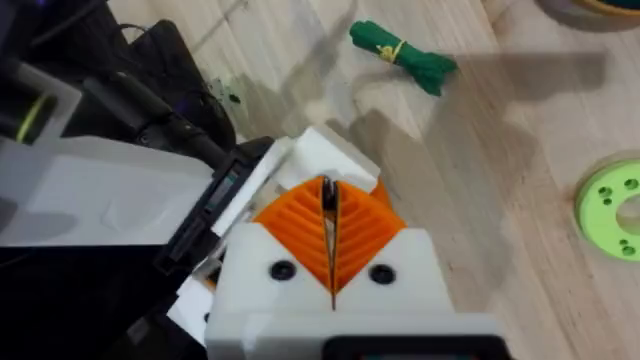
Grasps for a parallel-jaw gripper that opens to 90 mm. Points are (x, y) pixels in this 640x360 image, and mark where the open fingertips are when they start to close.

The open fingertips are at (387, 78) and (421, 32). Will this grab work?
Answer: Yes

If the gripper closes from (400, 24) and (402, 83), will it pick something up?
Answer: Yes

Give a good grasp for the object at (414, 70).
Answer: [[390, 76], [414, 31]]

